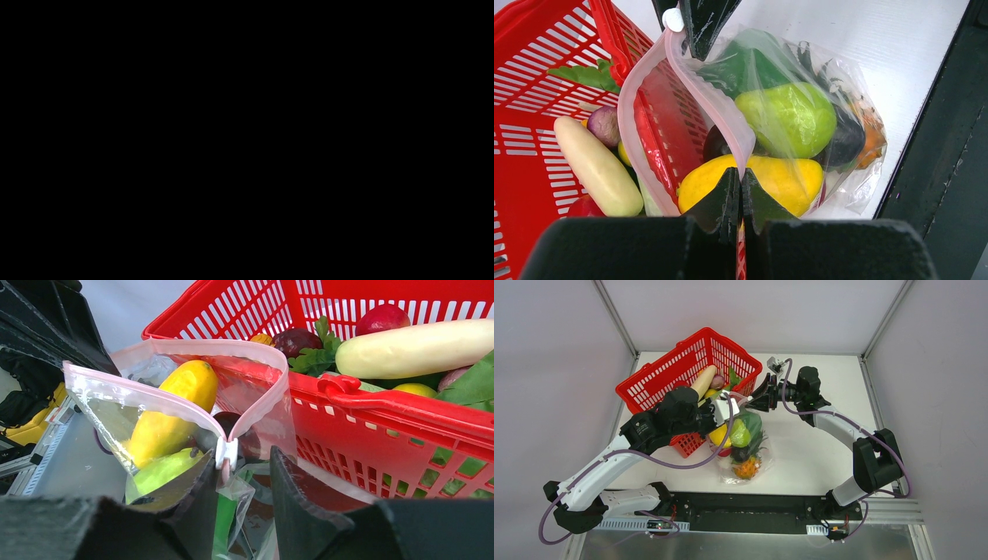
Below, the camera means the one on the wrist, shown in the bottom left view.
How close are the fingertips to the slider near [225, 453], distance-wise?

It measures 2.1cm.

